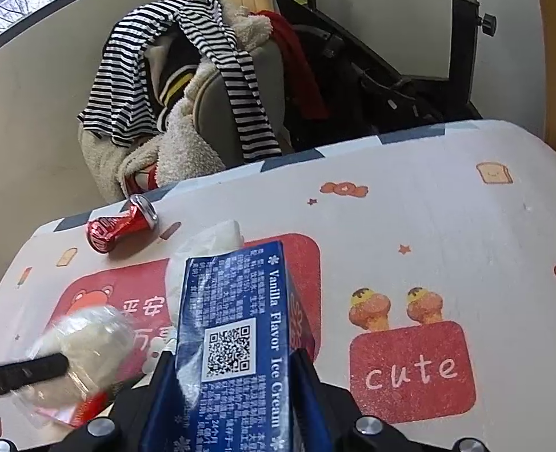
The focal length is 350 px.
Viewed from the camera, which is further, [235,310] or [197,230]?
[197,230]

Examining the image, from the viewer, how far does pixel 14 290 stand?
0.513 metres

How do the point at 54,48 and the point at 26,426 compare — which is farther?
the point at 54,48

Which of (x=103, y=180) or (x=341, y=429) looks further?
(x=103, y=180)

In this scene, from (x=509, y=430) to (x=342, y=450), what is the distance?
197mm

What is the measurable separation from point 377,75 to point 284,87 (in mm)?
245

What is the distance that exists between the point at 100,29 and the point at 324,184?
40.39 inches

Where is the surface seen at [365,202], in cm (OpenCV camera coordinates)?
(9.9, -2.9, 39.2)

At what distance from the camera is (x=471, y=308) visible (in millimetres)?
252

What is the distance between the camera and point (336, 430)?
0.071 meters

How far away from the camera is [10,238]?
95.6 cm

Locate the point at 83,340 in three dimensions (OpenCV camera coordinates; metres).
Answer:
(-0.139, 0.079, 0.214)

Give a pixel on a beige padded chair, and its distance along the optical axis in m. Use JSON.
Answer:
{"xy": [215, 119], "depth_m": 0.677}

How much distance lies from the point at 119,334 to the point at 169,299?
2.65 inches

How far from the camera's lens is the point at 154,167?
0.821 meters

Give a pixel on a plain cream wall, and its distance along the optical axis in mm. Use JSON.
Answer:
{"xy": [6, 126], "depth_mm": 848}

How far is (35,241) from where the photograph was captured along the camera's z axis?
0.622 m

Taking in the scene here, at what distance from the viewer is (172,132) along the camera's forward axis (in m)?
0.681

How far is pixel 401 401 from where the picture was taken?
0.217 meters
